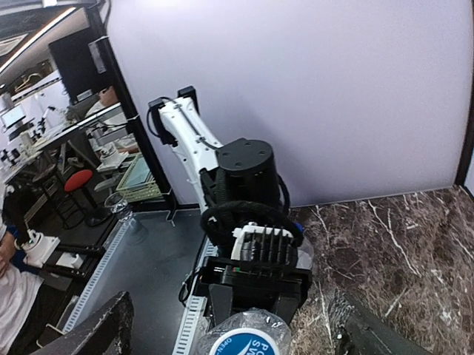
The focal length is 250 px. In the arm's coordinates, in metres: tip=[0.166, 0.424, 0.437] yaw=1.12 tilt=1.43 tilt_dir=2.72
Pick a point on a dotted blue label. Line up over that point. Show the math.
Dotted blue label: pixel (246, 343)
Going straight down, the gripper lands: below the picture
Error right in the picture ≈ 0.002 m
Error up in the picture ≈ -0.009 m, after correcting for the viewing angle (in raw pixels, the point is above the landing spot)
Picture right, in the arm's axes = (cos(yaw), sin(yaw)) = (cos(1.12), sin(1.12)) = (0.436, 0.900)
Picture up, in the arm's axes = (-sin(yaw), cos(yaw)) = (-0.900, 0.436)
Move = error right × picture right + error up × picture up = 0.002 × (0.436, 0.900) + (-0.009) × (-0.900, 0.436) = (0.009, -0.002) m
Goal = tip + move = (0.166, 0.424) + (0.009, -0.002) = (0.175, 0.422) m
Length of the move = √(0.009² + (-0.002)²) = 0.009 m
Lined up already (within 0.02 m)? 0.009 < 0.02, so yes
